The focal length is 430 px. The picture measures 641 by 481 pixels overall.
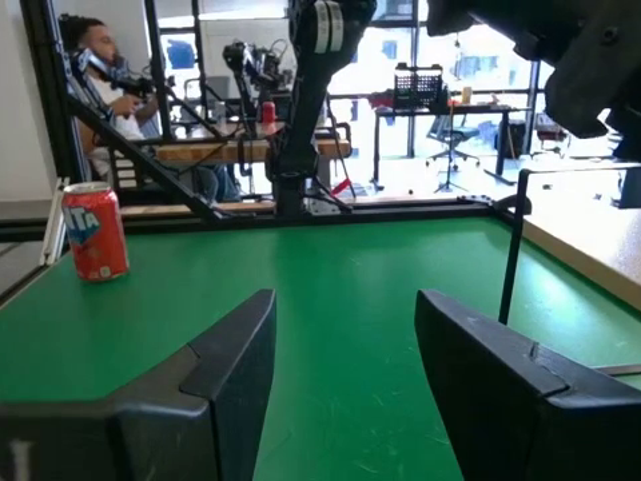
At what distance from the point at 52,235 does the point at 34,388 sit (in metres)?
0.343

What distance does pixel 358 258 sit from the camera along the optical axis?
627 mm

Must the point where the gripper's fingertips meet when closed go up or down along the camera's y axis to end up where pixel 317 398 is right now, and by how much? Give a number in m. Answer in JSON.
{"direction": "down", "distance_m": 0.113}

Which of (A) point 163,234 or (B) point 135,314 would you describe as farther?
(A) point 163,234

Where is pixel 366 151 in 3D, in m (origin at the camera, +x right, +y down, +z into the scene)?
(0.399, -0.772, 3.755)

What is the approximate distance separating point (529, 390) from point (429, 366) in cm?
3.7

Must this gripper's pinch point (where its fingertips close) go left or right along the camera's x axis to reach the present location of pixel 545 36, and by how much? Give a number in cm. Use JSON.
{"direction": "right", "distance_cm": 9.4}

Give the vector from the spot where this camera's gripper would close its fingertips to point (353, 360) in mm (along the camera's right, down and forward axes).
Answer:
(21, 93, 296)

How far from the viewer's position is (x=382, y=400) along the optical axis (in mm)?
355

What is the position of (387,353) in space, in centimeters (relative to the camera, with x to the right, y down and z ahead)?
(6.5, 10.8, 41.4)

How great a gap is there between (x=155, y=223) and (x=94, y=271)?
193mm

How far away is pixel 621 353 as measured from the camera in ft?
1.341

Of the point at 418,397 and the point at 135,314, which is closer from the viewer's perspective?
the point at 418,397

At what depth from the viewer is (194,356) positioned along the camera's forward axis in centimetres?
6.9

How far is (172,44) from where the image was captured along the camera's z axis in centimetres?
289.4

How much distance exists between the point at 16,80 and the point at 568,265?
406.8 cm

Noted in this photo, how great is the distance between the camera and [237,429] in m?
0.070

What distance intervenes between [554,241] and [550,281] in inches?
3.96

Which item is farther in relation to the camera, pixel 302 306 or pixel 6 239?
pixel 6 239

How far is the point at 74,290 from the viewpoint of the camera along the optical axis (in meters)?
0.542

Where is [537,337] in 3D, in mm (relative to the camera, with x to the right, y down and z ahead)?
(219, 98, 434)

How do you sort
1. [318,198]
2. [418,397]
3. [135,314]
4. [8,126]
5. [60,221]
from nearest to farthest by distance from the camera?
[418,397] → [135,314] → [60,221] → [318,198] → [8,126]

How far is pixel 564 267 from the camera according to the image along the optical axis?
0.585m

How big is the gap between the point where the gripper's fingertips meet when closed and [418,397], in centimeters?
28.0

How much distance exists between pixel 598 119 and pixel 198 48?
10.085 ft

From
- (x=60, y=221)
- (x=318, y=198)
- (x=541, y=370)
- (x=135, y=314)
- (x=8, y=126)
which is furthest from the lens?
(x=8, y=126)

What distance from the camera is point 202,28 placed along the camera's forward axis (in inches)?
112.33
